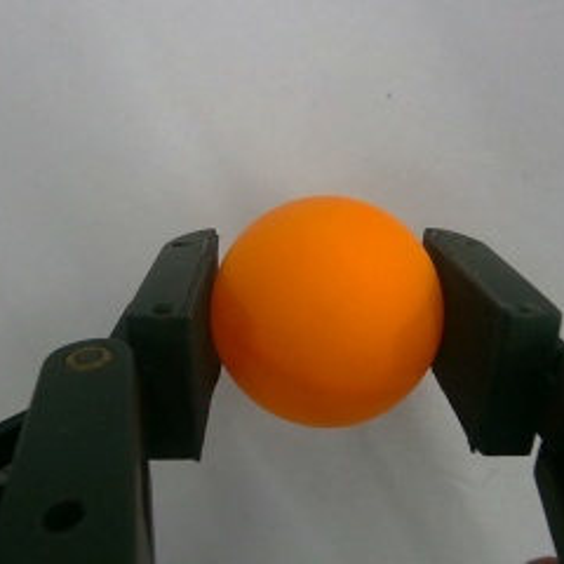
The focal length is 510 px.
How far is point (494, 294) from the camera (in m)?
0.079
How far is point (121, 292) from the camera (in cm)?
13.0
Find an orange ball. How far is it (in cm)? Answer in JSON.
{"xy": [327, 299], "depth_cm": 8.6}
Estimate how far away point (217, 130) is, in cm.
12.9
